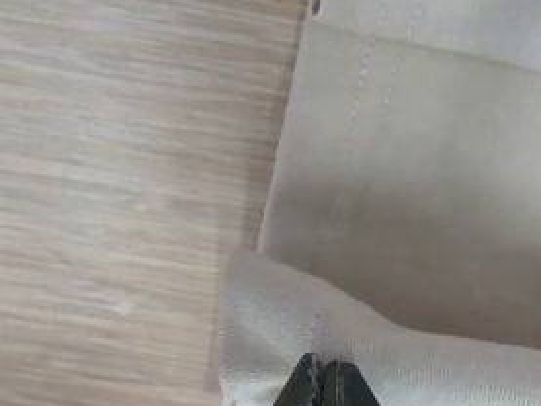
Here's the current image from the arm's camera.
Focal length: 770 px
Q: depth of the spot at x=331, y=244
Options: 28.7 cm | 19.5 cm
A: 19.5 cm
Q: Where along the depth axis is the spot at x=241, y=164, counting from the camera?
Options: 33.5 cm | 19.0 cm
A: 19.0 cm
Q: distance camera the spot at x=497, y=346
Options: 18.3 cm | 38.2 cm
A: 18.3 cm
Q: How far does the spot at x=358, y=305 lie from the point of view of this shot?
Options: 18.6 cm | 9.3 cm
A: 18.6 cm
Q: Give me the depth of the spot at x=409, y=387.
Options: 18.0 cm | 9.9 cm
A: 18.0 cm
